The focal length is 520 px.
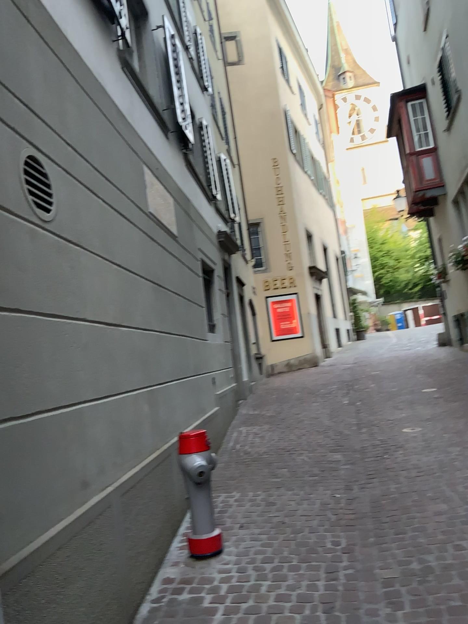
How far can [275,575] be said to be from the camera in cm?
293

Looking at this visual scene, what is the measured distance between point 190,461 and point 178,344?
5.68 ft

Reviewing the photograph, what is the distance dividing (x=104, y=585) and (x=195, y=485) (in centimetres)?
100

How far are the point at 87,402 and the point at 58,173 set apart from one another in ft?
3.89

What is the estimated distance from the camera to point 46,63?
9.07ft

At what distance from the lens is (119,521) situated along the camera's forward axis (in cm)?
267

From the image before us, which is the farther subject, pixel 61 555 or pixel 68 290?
pixel 68 290

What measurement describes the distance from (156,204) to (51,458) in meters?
3.08

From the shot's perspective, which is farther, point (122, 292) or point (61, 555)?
point (122, 292)

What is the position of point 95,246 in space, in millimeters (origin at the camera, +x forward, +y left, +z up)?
(3078, 825, 378)

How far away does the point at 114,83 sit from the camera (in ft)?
13.5

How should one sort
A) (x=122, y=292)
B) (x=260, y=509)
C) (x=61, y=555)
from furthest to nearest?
(x=260, y=509) → (x=122, y=292) → (x=61, y=555)

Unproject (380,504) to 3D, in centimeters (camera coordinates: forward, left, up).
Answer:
(380, -106, -142)

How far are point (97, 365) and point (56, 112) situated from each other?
4.52 feet

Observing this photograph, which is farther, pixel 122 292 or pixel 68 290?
pixel 122 292

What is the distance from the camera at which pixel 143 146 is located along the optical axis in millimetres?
4652

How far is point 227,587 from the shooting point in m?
2.87

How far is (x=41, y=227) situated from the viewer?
2.41 meters

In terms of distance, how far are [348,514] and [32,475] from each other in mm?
2470

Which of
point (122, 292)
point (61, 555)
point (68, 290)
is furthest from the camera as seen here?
point (122, 292)

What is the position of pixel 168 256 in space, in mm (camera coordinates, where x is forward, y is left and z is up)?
(4938, 632, 514)

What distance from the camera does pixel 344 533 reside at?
337cm

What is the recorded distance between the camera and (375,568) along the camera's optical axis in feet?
9.45
